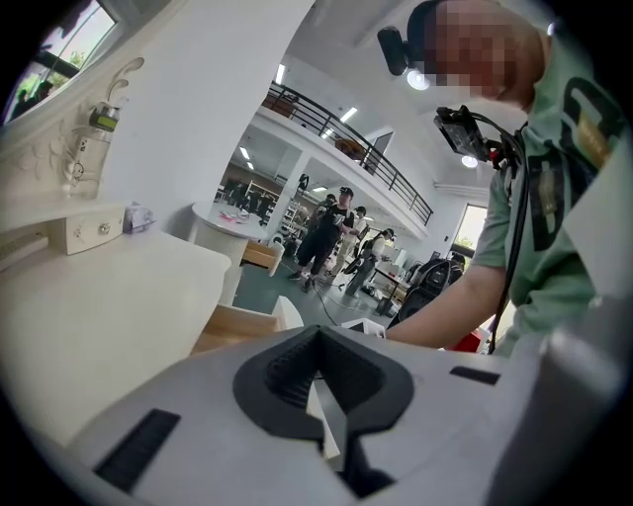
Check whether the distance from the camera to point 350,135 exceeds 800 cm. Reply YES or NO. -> NO
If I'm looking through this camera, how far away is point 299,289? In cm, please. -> 254.0
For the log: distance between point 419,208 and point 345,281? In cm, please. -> 460.8
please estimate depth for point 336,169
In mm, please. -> 3411
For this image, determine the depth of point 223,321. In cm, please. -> 32.1
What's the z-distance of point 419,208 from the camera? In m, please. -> 5.241
